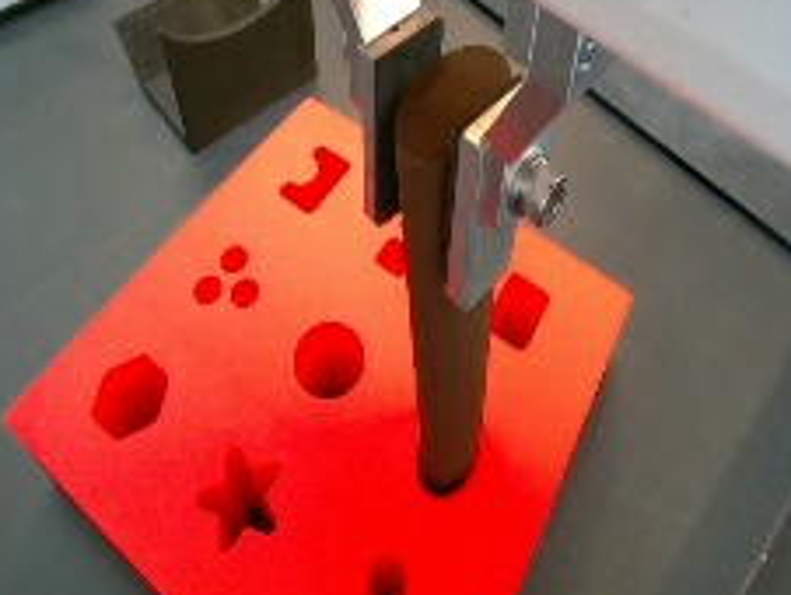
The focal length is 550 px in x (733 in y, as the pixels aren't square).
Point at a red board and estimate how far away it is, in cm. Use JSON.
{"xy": [239, 421], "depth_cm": 25.7}
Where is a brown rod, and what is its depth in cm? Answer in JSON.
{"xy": [449, 341], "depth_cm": 17.0}
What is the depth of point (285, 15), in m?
0.41
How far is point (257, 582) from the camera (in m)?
0.22
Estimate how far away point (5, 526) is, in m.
0.28
